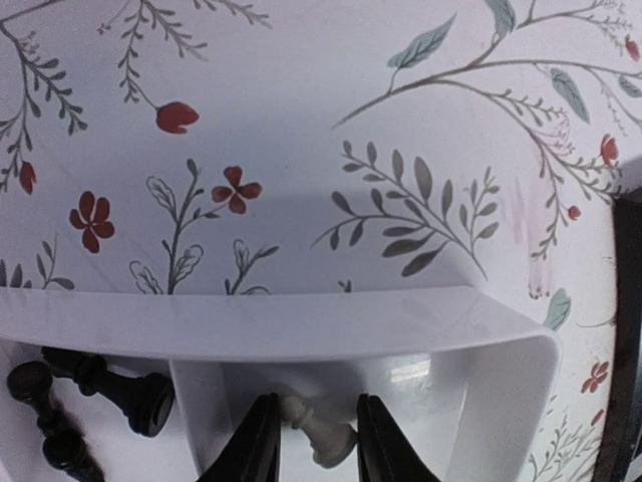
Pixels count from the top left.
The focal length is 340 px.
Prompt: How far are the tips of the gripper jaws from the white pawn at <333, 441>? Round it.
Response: 1cm

